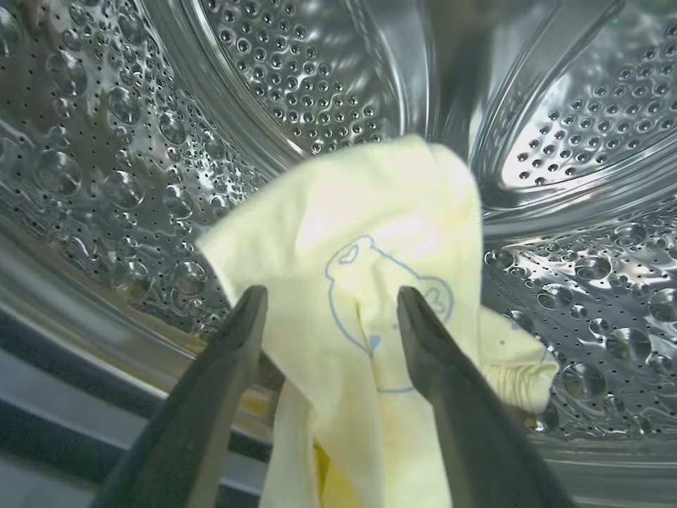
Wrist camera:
How far do you reckon the surface at column 75, row 73 is from the surface at column 596, row 367? Reply in plain English.
~0.403 meters
What is the depth value of the surface at column 0, row 437? Reply in plain English.
That's 0.084 meters.
Which of the surface at column 75, row 73 and the surface at column 493, row 276 is at the front, depth-wise? Reply in plain English.
The surface at column 75, row 73 is the nearer one.
What's the camera depth reading for the surface at column 663, row 133? Reply in plain English.
The surface at column 663, row 133 sits about 0.287 meters away.
Say the depth of the surface at column 354, row 63. Reply in plain English.
Somewhere near 0.290 meters.
Along the viewing direction, how far away is the surface at column 608, row 68? Reply in plain English.
The depth is 0.261 meters.
What depth does the camera see the surface at column 596, row 367 at? Reply in plain English.
Looks like 0.249 meters.
